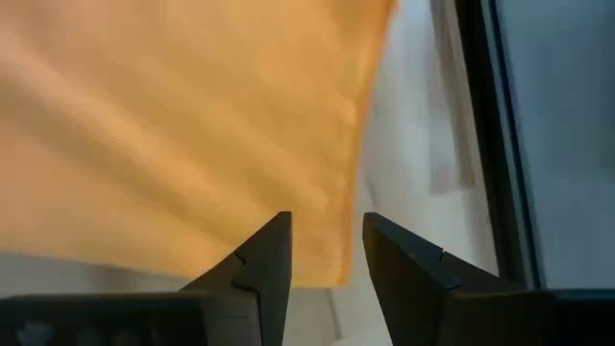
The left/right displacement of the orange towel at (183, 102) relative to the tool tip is 2.8 inches left.
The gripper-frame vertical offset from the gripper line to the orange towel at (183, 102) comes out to 1.4 inches up.
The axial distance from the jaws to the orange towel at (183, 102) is 2.4 inches.
